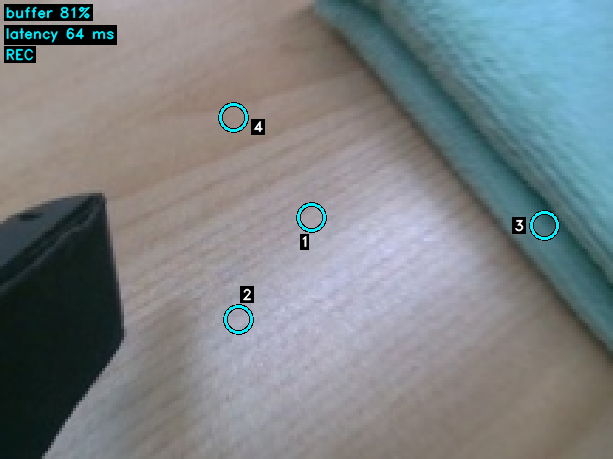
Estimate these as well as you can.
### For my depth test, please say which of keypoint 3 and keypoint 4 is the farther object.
Keypoint 4

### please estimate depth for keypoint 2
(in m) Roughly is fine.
0.12m

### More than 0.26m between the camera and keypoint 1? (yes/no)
No

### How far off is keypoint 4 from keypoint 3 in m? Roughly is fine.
0.07m

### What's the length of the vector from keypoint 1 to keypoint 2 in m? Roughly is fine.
0.03m

